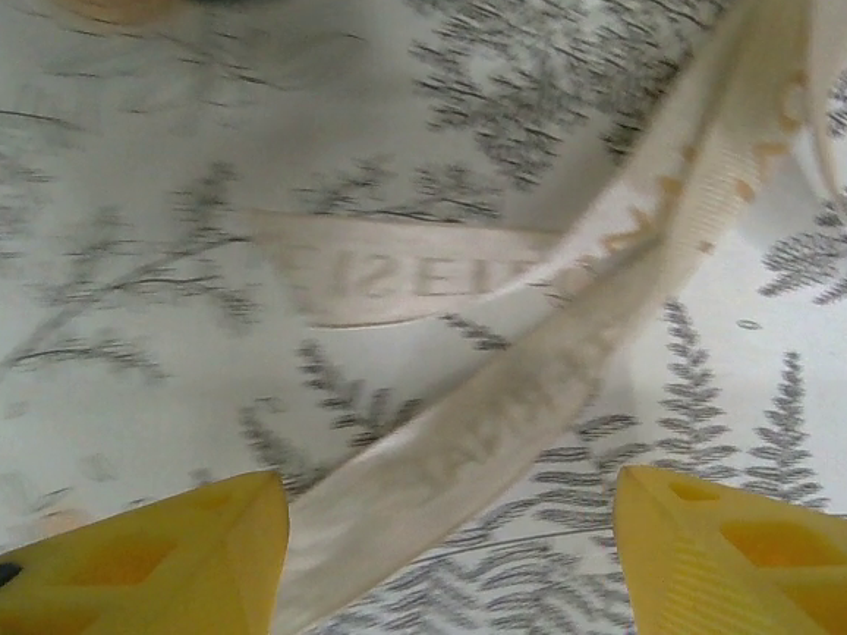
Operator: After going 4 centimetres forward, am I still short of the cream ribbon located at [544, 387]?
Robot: No.
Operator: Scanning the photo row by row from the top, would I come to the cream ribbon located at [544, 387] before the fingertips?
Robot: Yes.
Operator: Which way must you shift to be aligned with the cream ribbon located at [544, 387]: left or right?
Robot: Right.
